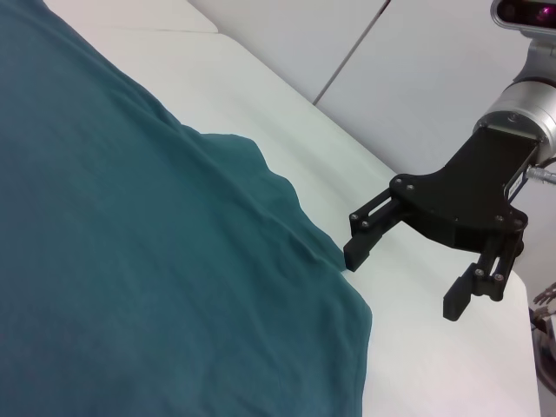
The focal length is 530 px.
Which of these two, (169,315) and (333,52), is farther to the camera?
(333,52)

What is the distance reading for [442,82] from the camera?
0.749 m

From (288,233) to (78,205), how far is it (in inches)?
7.00

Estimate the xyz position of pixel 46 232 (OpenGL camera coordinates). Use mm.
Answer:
(-130, -12, -307)

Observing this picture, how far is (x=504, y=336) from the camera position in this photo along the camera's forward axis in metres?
0.575

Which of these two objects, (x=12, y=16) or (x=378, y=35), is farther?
(x=378, y=35)

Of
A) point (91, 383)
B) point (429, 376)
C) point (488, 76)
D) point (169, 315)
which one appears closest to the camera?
point (91, 383)

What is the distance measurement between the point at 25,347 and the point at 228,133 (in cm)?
34.8

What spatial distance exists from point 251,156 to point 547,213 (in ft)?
1.600

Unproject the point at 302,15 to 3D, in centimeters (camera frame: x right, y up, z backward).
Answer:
(4.5, 29.2, -79.1)

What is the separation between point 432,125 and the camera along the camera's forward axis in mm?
773

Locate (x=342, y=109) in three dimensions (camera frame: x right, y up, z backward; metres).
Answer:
(0.108, 0.159, -0.815)

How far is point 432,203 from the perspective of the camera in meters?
0.348

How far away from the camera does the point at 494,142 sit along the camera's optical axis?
1.272 feet

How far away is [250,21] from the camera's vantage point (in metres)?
0.823

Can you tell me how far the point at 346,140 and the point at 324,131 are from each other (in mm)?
44

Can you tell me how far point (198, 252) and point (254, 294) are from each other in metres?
0.050

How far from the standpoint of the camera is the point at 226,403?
0.289 meters

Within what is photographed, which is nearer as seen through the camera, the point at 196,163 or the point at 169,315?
the point at 169,315

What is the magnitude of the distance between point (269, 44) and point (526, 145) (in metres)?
0.526

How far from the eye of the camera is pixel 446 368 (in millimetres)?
454

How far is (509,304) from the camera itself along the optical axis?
656 millimetres

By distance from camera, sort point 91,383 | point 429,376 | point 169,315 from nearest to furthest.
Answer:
point 91,383, point 169,315, point 429,376
